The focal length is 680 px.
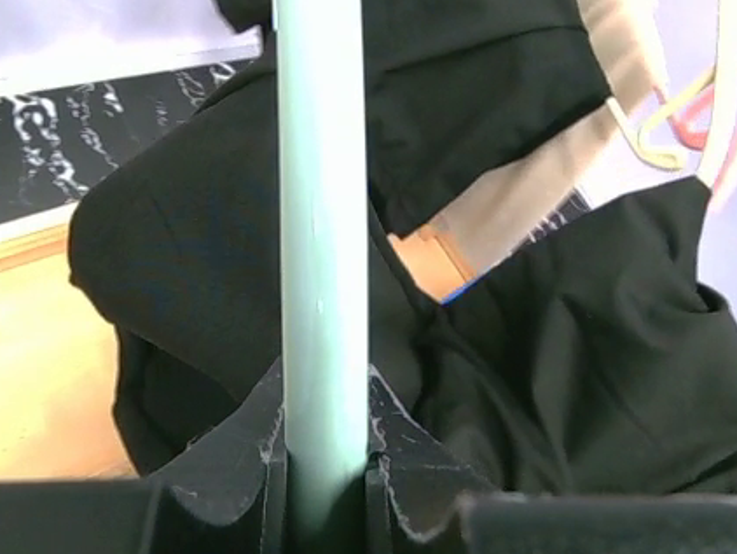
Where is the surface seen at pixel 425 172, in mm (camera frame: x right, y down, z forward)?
(35, -64, 422)

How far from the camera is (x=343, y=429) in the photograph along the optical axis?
0.294 ft

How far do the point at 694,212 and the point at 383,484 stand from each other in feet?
0.977

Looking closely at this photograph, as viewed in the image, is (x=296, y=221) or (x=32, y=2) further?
(x=32, y=2)

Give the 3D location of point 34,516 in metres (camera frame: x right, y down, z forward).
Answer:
(-0.016, 0.012, 0.032)

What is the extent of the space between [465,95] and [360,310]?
32.2 cm

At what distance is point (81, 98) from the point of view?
2.280ft

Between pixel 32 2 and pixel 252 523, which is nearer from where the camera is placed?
pixel 252 523

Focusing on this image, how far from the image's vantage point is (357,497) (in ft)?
0.298

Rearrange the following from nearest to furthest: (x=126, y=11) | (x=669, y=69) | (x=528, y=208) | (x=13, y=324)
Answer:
(x=528, y=208) < (x=13, y=324) < (x=126, y=11) < (x=669, y=69)

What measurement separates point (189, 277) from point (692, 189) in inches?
9.52

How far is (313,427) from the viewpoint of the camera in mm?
89

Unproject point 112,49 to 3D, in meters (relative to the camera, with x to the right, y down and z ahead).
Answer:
(-0.277, -0.246, 0.726)

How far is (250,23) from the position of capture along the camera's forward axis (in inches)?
18.92

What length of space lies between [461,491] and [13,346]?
559 millimetres

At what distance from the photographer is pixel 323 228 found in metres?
0.089

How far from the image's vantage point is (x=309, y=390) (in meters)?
0.089

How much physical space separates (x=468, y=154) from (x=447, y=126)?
0.068 feet

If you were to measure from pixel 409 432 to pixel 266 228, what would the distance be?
158mm

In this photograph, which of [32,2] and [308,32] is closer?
[308,32]

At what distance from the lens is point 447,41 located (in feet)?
1.264

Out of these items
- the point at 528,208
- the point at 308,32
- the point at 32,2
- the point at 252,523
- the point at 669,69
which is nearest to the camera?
the point at 252,523

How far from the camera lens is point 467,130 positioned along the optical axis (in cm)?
39.7
